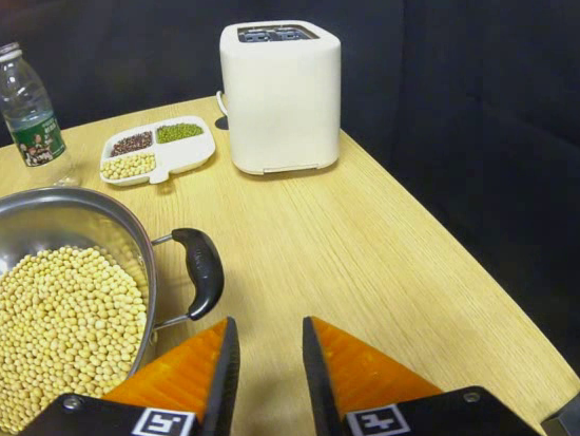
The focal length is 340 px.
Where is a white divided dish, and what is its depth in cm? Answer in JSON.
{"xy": [181, 154], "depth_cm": 41.3}
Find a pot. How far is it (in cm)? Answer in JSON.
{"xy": [50, 218], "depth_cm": 27.1}
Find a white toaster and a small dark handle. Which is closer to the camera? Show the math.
White toaster: at (279, 54), depth ≈ 28.6 cm
Small dark handle: at (200, 251), depth ≈ 18.2 cm
Depths: 18.2 < 28.6
Closer to the camera: small dark handle
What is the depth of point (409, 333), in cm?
19.7
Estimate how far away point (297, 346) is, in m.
0.20
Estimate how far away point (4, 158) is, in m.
0.50
